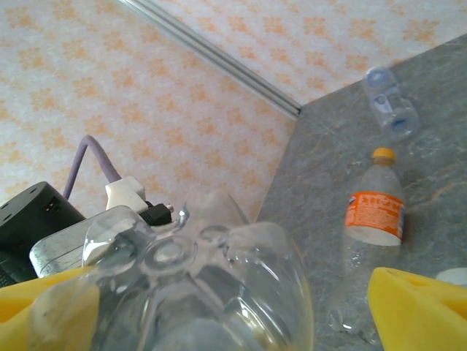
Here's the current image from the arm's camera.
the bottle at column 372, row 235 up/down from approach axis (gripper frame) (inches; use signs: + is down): 5.8
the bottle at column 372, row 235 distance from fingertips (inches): 11.9
